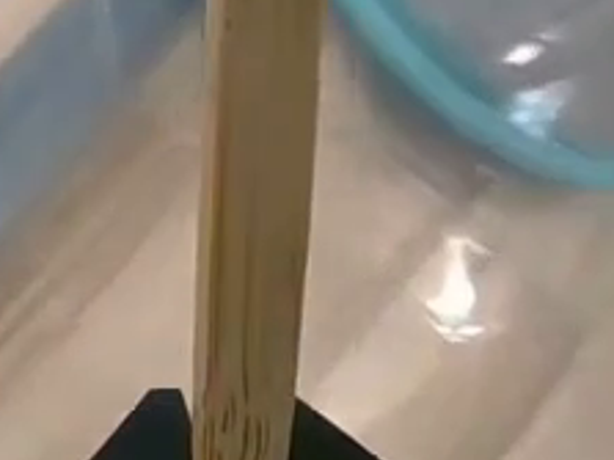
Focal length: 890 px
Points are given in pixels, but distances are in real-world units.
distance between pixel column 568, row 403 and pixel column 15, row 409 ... 0.147 metres
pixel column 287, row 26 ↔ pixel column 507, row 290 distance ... 0.193 metres
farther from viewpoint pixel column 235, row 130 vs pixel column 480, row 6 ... pixel column 480, row 6
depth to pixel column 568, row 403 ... 0.253 metres
